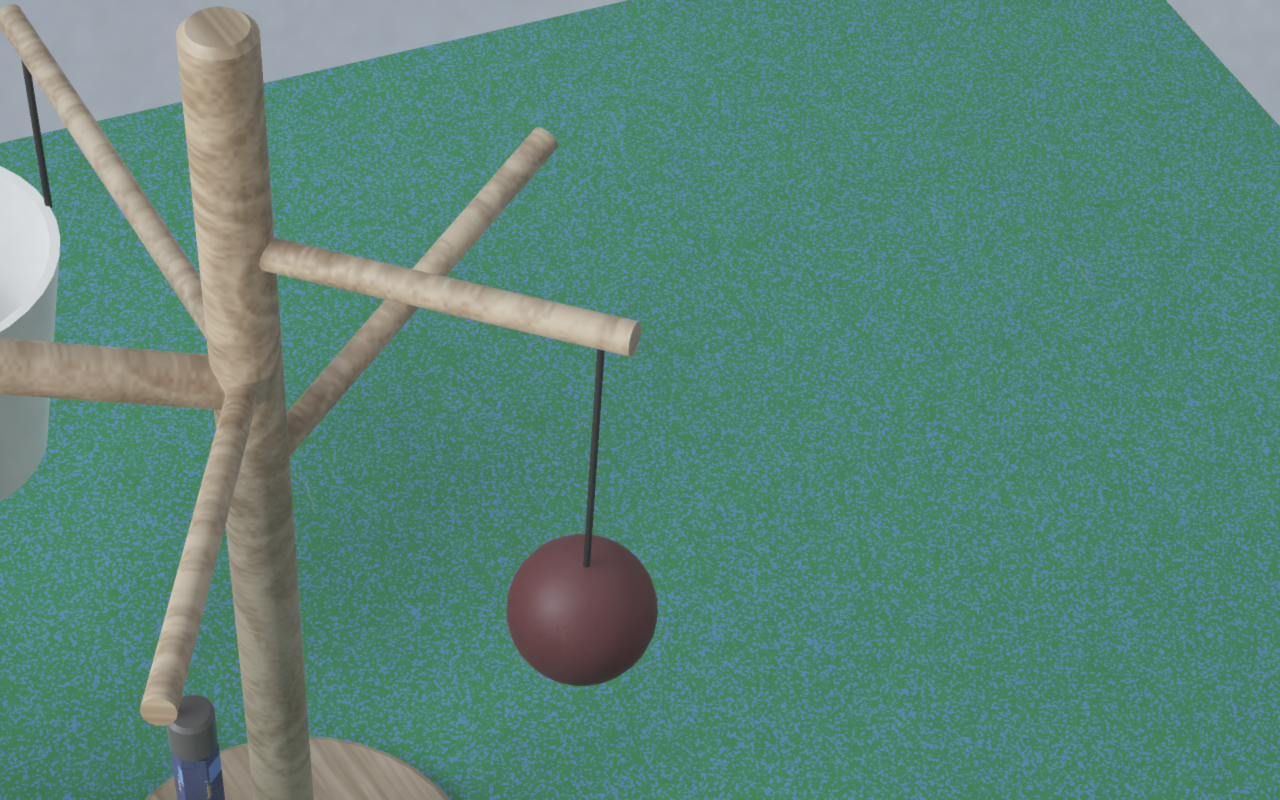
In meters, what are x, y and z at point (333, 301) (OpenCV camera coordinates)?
(-0.126, -0.041, 1.011)

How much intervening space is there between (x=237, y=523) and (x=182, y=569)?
9.9 centimetres

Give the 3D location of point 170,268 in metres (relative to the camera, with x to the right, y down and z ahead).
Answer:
(-0.122, -0.034, 0.637)

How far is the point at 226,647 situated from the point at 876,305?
31.3 centimetres

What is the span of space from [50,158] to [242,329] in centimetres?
49.4

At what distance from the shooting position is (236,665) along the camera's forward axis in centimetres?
88.3

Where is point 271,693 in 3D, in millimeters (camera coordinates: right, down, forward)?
(-106, 85, 709)

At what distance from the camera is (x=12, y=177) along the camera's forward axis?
2.408 ft

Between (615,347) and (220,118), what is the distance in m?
0.103

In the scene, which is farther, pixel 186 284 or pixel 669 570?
pixel 669 570

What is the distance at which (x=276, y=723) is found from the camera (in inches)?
28.35

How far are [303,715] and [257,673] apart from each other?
3.0 centimetres

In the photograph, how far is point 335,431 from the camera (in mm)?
962

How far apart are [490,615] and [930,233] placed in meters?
0.282

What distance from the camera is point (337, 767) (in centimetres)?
83.9

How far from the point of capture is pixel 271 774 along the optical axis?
29.11 inches

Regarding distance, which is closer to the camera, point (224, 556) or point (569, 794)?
point (569, 794)

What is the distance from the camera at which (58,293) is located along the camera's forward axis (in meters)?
1.005

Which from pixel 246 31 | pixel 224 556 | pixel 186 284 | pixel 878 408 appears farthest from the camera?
pixel 878 408

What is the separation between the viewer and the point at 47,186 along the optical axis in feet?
2.365

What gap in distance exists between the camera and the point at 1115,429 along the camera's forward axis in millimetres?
987

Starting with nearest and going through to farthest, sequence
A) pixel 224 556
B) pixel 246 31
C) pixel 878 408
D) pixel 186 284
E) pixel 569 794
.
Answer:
pixel 246 31
pixel 186 284
pixel 569 794
pixel 224 556
pixel 878 408
